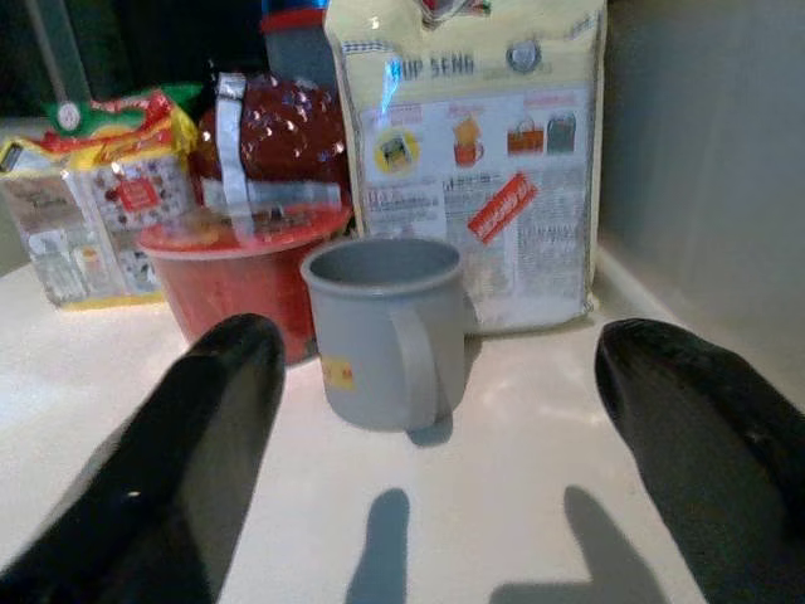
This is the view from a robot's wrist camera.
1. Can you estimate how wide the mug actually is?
3.0 inches
